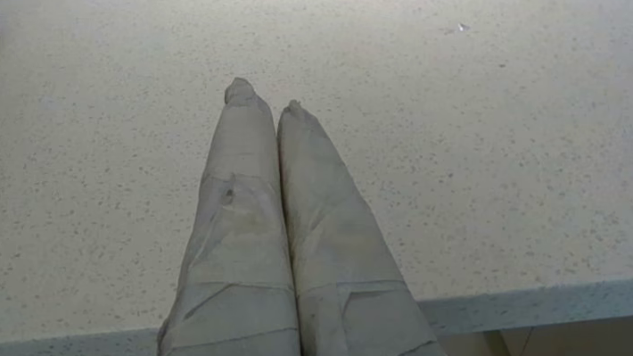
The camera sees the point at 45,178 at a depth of 0.42 meters.
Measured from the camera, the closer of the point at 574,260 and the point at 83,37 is the point at 574,260.
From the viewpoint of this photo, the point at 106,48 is 0.56 meters away.
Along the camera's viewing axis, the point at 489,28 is 0.58 meters out.
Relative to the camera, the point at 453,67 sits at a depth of 0.53 meters.
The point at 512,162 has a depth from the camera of 0.44 meters.
